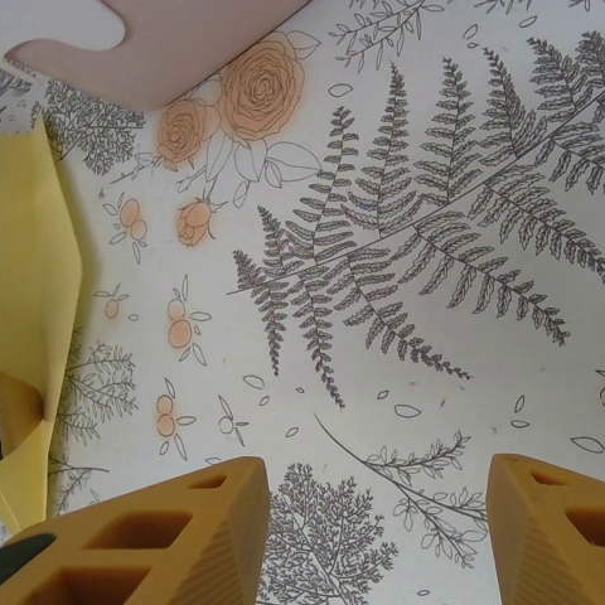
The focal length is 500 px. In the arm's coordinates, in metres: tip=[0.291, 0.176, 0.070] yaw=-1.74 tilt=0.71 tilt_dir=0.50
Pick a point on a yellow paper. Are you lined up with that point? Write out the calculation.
Yellow paper: at (25, 257)
Where the gripper would land if it went straight down: (469, 432)
Error right in the image ≈ -0.219 m
Error up in the image ≈ 0.067 m
Image right, in the arm's axes = (cos(yaw), sin(yaw)) = (cos(-1.74), sin(-1.74)) = (-0.168, -0.986)
Image up, in the arm's axes = (-sin(yaw), cos(yaw)) = (0.986, -0.168)
Move = error right * image right + error up * image up = -0.219 * (-0.168, -0.986) + 0.067 * (0.986, -0.168) = (0.103, 0.205) m
New position = tip + move = (0.291, 0.176) + (0.103, 0.205) = (0.394, 0.381) m
Length of the move = sqrt(0.103^2 + 0.205^2) = 0.229 m
Lined up (within 0.02 m)? 0.229 >= 0.02, so no
